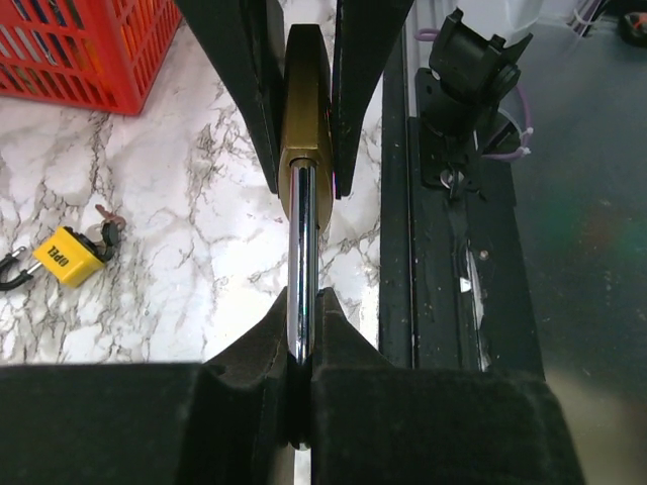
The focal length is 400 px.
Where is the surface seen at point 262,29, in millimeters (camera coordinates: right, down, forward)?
(-15, -52, 94)

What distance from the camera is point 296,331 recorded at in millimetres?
94

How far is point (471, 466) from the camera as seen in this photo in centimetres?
2.9

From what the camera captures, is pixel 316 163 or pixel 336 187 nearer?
pixel 316 163

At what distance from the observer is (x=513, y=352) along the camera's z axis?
0.380 metres

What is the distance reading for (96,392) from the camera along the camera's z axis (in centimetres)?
3.3

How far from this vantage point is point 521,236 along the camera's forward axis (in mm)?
442

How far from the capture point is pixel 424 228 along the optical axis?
1.432 ft

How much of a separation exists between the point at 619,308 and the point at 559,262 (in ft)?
0.247

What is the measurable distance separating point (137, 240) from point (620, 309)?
0.504 meters

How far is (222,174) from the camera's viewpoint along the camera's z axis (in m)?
0.434

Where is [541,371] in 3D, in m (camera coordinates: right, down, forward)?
(0.205, 0.118, 0.375)

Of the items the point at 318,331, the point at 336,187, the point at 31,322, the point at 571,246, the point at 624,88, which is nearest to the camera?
the point at 318,331

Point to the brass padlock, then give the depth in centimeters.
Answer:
(305,111), 10.6 centimeters

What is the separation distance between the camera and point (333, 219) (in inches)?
16.74

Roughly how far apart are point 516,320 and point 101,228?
1.348ft

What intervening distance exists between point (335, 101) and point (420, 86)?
1.540 feet

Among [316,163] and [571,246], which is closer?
[316,163]
